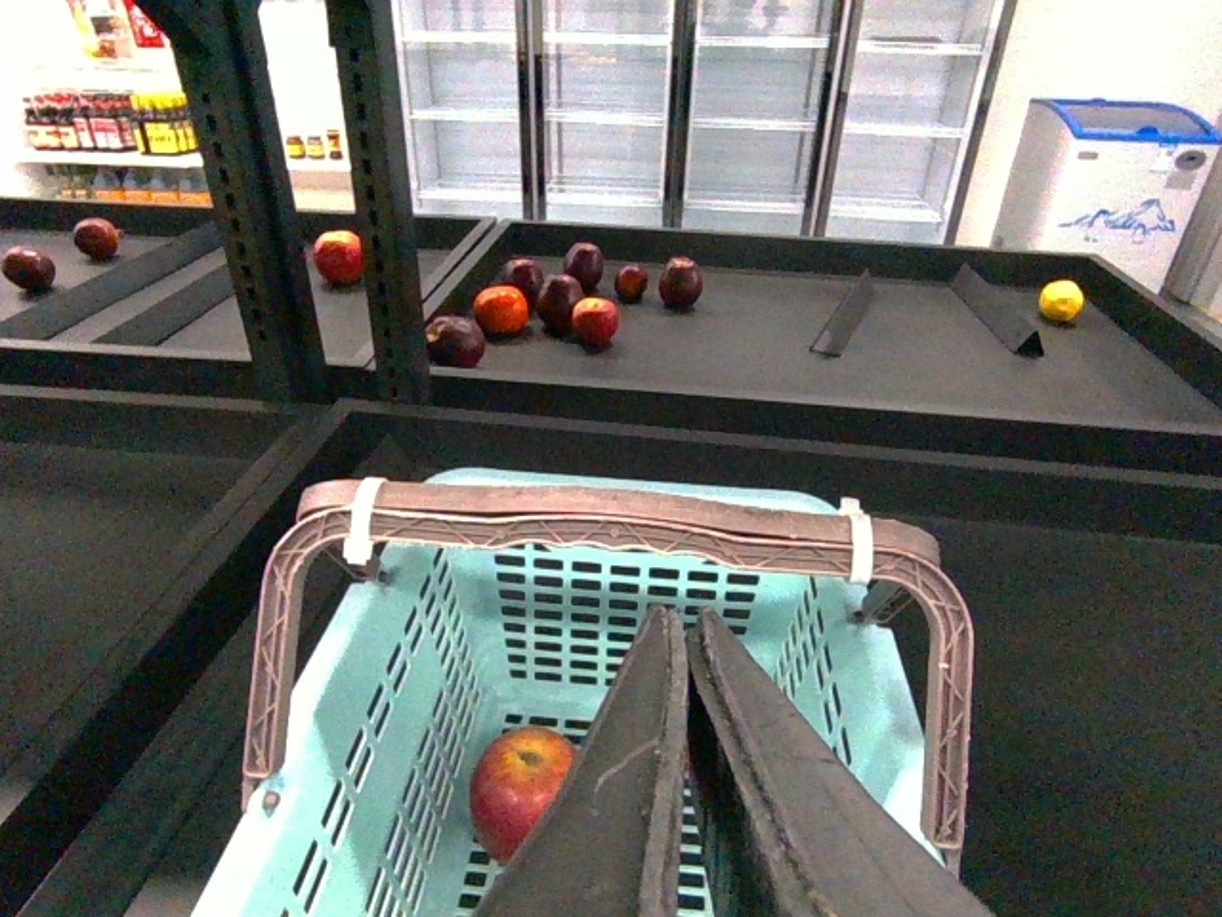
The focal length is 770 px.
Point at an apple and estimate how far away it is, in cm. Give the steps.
Position in the image: (520, 774)
Opposite edges: (478, 839), (547, 729)
Apparent size = sqrt((547 - 478)**2 + (839 - 729)**2) = 130 px
True size ~ 7.7 cm
Distance from the camera = focal length * true size / apparent size = 770 * 7.7 / 130 = 45.6 cm
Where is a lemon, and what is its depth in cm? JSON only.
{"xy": [1062, 300], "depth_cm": 130.1}
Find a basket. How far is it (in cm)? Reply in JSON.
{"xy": [482, 635], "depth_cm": 56.6}
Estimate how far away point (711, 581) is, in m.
0.524
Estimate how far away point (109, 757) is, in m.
0.514
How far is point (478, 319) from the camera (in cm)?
123.5
